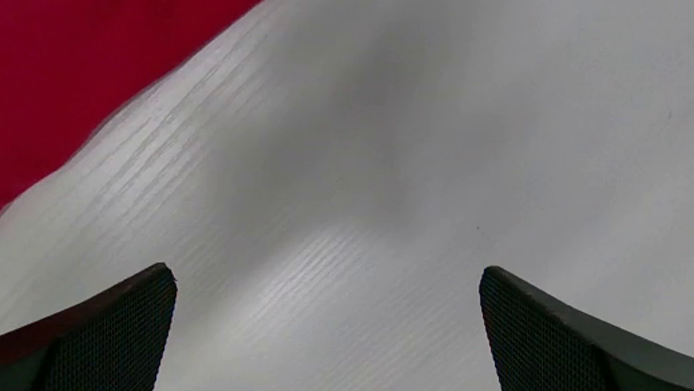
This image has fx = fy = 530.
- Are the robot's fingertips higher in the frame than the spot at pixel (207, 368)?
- yes
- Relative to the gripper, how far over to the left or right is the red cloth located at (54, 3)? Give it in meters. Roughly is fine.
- 0.10 meters to the left
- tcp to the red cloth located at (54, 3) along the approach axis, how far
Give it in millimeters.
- 90 millimeters
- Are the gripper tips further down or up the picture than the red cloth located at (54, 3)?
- down
